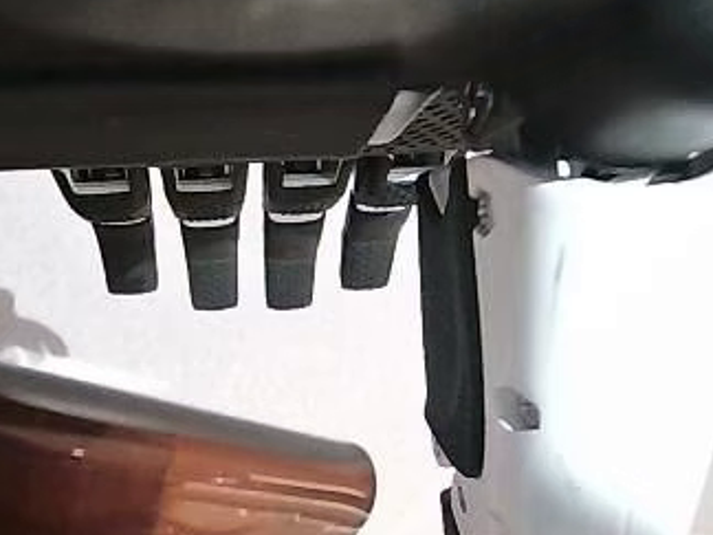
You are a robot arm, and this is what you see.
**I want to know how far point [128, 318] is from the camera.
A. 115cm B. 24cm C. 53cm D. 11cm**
C

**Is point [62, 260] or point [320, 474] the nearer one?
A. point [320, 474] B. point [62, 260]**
A

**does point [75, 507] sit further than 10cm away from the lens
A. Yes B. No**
A

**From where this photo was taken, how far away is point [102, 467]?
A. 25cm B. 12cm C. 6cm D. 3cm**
A

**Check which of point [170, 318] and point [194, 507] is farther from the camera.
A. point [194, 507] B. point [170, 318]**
B

